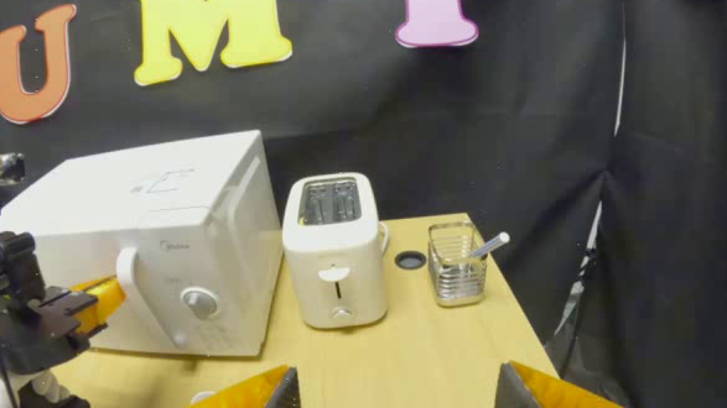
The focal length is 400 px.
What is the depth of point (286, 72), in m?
0.742
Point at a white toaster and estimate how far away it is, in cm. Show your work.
Position in the image: (336, 236)
Edges: (284, 250), (385, 250)
Size in the image = 385 - 284 = 101 px
True size ≈ 12.7 cm
Depth = focal length * true size / size in the image = 400 * 12.7 / 101 = 50.3 cm
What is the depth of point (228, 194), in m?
0.439
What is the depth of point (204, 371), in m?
0.463
